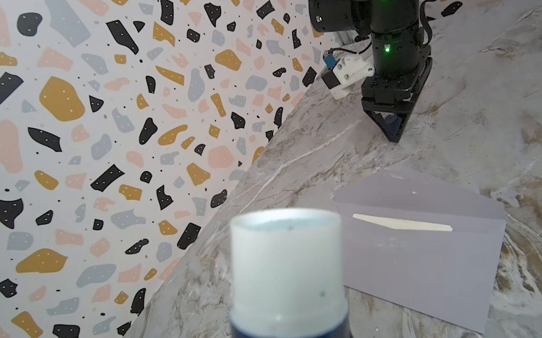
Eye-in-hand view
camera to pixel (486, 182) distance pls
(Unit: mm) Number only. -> 314
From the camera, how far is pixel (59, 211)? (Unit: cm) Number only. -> 53.2
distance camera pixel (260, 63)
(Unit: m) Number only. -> 0.732
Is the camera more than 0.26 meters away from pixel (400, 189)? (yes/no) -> yes
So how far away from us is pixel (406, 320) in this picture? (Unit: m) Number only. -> 0.277
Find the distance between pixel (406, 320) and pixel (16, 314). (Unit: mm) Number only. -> 595
